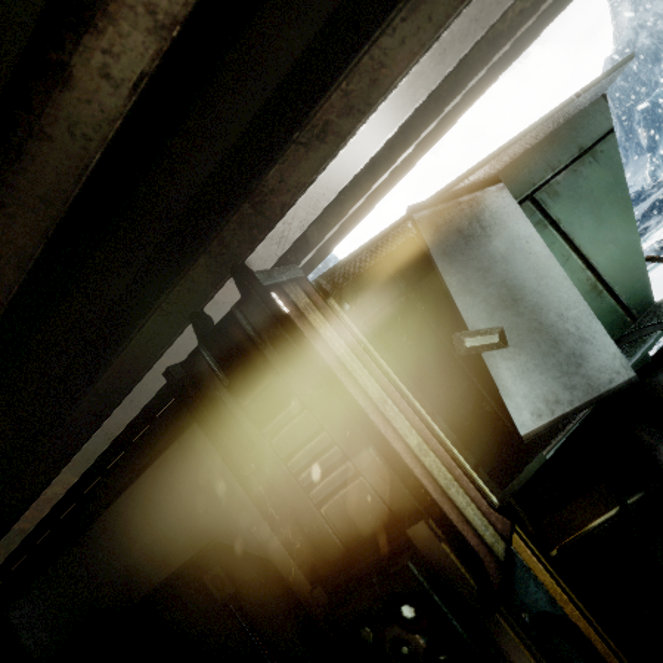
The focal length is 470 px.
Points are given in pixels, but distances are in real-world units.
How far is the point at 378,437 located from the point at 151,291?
534 mm

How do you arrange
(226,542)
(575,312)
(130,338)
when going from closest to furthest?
(130,338)
(575,312)
(226,542)

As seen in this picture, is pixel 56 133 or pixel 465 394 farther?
pixel 465 394

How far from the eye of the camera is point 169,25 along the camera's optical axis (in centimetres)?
64

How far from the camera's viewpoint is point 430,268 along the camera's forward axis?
133 centimetres

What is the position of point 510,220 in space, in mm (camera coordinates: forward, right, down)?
(1174, 470, -291)

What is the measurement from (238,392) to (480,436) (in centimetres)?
67

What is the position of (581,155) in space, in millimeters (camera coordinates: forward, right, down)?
(1431, 823, -578)

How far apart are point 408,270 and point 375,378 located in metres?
0.54

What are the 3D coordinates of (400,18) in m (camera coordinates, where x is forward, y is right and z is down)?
(0.65, 0.10, -0.47)

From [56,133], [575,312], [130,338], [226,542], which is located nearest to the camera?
[56,133]

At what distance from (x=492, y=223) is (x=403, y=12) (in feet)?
2.09

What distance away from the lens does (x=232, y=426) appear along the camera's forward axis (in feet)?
3.12

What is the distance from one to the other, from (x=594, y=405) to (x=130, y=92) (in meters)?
1.14

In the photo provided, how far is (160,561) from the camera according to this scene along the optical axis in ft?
4.43

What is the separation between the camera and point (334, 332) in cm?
87

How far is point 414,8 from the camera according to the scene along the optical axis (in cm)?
64

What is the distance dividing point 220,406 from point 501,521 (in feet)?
1.83

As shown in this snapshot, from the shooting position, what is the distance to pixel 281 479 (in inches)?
36.5

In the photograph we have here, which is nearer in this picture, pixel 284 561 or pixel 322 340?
pixel 322 340

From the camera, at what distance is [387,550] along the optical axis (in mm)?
793

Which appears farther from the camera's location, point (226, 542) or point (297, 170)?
point (226, 542)

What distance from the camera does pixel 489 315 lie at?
1116 mm
